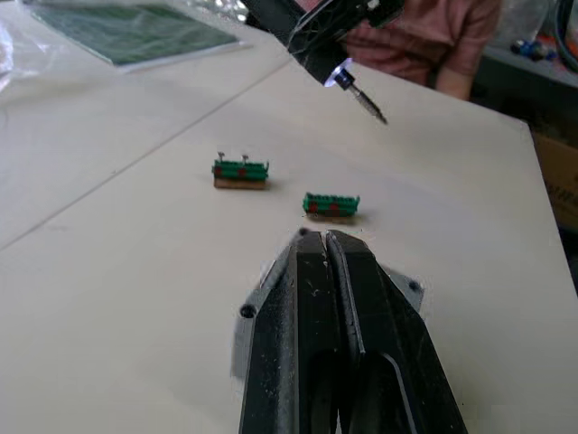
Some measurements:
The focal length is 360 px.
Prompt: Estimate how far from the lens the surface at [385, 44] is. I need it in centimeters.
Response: 80cm

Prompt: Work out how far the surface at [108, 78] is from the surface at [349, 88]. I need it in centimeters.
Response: 26cm

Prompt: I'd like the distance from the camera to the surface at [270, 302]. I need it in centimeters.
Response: 7cm

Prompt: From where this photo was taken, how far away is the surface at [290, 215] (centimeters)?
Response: 29cm

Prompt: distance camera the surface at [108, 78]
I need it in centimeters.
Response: 38cm

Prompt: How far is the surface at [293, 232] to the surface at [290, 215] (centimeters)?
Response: 2cm

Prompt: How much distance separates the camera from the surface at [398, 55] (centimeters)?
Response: 80cm

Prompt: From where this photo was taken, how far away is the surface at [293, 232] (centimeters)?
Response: 27cm

